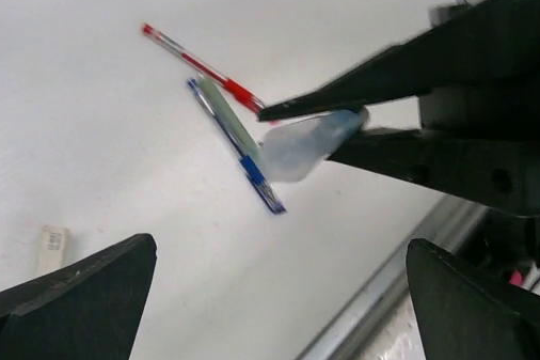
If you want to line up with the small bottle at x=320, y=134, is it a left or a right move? Right, judging by the image.
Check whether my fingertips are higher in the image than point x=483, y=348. Yes.
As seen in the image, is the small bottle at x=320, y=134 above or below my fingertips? In the image, the small bottle at x=320, y=134 is above the fingertips.
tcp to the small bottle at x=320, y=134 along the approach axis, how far That'd be 3.5 centimetres.
